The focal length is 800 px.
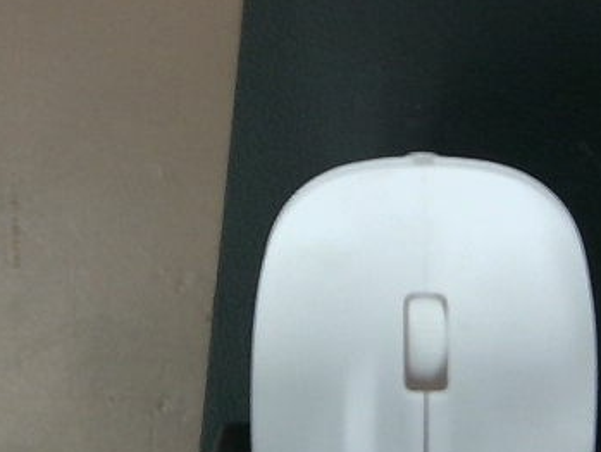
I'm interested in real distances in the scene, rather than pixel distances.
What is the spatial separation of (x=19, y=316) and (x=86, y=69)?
0.06 meters

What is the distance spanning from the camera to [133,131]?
192 mm

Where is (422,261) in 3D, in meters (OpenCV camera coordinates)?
(0.021, 0.006, 0.135)

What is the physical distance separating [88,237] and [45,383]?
3.9 centimetres

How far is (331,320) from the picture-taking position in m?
0.14

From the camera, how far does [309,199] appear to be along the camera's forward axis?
138mm

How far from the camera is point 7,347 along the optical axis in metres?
0.20

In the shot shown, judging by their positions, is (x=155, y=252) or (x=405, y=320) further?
(x=155, y=252)

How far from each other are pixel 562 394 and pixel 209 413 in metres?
0.10

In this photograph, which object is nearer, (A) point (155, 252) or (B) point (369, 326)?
(B) point (369, 326)

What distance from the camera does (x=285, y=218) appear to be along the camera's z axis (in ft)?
0.46

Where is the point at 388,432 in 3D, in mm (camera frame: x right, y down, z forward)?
(15, 35, 139)

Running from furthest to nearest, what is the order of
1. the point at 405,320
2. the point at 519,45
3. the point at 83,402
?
the point at 83,402 → the point at 519,45 → the point at 405,320

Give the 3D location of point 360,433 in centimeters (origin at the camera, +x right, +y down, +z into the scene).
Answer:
(1.0, 3.5, 13.9)

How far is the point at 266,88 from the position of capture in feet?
0.62

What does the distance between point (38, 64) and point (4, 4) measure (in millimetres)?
15

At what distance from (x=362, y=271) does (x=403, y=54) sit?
0.231 feet

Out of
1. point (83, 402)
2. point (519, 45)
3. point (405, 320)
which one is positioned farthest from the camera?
point (83, 402)

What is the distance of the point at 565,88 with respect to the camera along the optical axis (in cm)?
18.5

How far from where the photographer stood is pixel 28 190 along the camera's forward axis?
19.6cm

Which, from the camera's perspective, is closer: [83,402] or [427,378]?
[427,378]

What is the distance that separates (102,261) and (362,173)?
0.285ft

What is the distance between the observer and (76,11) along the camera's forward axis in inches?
7.31
